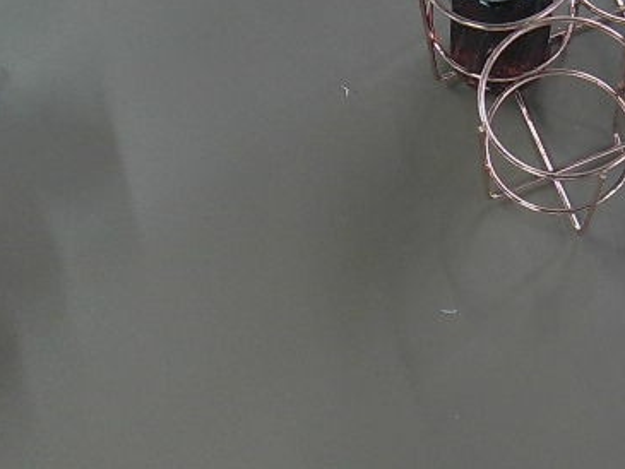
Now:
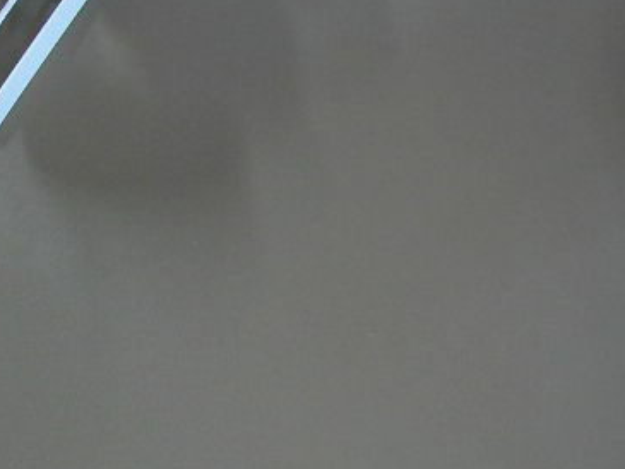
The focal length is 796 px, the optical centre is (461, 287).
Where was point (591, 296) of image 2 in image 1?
[308, 444]
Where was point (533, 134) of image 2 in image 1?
[255, 310]
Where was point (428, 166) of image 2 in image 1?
[170, 346]
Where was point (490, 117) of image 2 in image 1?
[219, 299]
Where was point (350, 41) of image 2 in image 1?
[103, 246]
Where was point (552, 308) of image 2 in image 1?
[275, 457]
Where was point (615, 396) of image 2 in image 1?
out of view
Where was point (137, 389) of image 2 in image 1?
out of view
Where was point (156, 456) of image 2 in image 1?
out of view
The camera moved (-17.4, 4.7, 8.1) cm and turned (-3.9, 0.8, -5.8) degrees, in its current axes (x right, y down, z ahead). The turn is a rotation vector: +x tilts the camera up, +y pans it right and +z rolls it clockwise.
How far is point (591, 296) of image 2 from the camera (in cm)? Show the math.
Same point in image 1: (308, 444)
Lens distortion: small
Corrected for the turn = (308, 444) rotated by (3.9, -0.8, 5.8) degrees = (286, 372)
Shift in x = 286 - 591 = -305 px
Pixels from centre = 286 - 461 = -175 px
Depth = (focal length × move right - pixels from centre × move ahead) / shift = (796 × (-17.4) - (-175) × 8.1) / (-305) = (-13850.4 - (-1417.5)) / (-305) = -12432.9 / (-305) = 40.8 cm
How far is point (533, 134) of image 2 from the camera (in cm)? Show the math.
Same point in image 1: (255, 310)
Lens distortion: small
Corrected for the turn = (255, 310) rotated by (3.9, -0.8, 5.8) degrees = (244, 234)
Shift in x = 244 - 533 = -289 px
Pixels from centre = 244 - 461 = -217 px
Depth = (focal length × move right - pixels from centre × move ahead) / shift = (796 × (-17.4) - (-217) × 8.1) / (-289) = (-13850.4 - (-1757.7)) / (-289) = -12092.7 / (-289) = 41.8 cm
